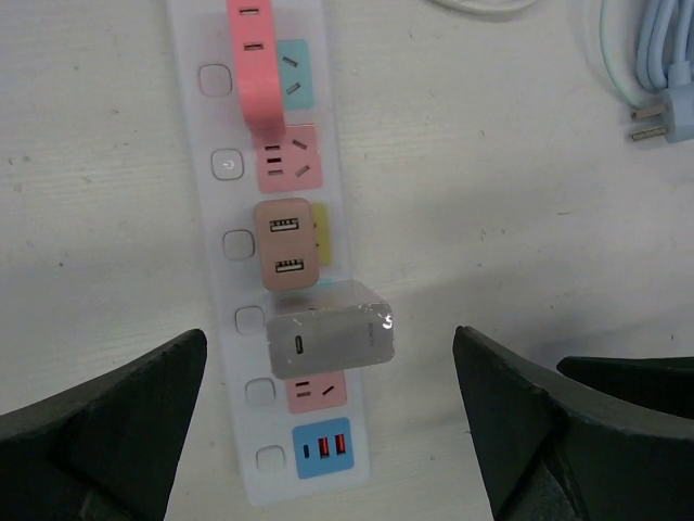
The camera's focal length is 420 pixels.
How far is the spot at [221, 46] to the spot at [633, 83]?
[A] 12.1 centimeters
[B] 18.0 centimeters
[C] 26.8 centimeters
C
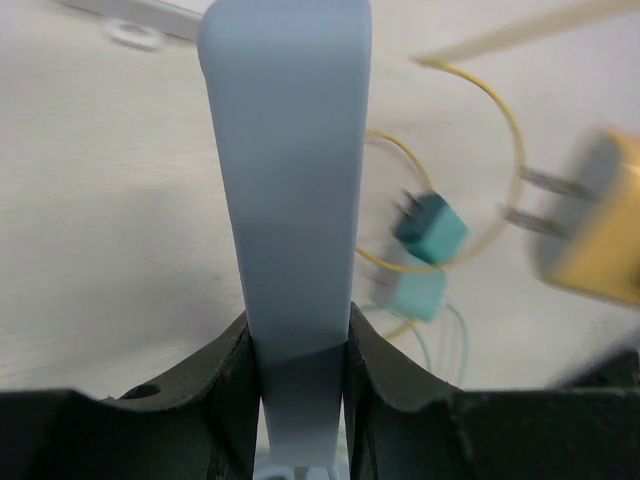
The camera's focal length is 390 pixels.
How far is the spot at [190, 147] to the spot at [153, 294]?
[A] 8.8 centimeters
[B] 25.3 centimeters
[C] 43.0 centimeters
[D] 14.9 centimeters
A
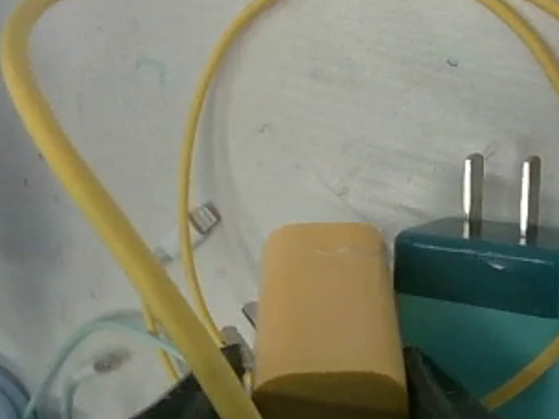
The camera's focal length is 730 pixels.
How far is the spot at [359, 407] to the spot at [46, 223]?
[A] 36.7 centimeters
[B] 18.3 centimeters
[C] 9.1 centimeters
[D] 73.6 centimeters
B
